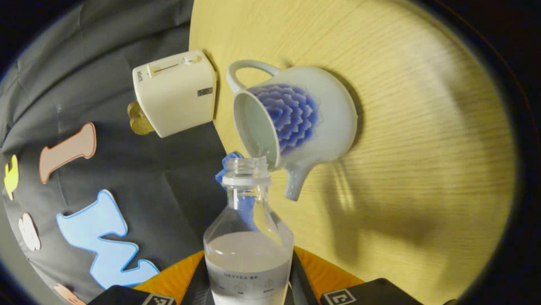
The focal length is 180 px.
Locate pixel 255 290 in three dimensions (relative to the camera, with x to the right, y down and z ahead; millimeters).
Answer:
(-5, 89, 75)

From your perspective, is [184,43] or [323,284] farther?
[184,43]

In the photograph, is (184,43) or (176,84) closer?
(176,84)

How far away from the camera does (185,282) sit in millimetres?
66

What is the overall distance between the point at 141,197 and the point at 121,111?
304mm

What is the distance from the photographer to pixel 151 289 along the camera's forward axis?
51 millimetres

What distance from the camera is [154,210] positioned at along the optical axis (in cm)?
40.3

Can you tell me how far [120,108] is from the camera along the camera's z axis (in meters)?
0.399

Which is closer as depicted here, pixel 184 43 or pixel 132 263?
pixel 132 263

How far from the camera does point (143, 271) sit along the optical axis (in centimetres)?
32.6

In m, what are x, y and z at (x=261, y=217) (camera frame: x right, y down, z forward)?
(-0.005, 0.042, 0.097)

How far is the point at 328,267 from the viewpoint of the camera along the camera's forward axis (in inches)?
3.40

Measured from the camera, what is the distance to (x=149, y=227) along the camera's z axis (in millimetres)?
382

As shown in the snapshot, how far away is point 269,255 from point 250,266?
12 mm

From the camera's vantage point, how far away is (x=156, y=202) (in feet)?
1.348

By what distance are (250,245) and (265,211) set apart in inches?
0.97

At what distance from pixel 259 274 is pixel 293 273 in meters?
0.030

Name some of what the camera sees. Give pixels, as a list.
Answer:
- white teapot [302, 115]
- cream toaster [175, 93]
- clear water bottle [248, 283]
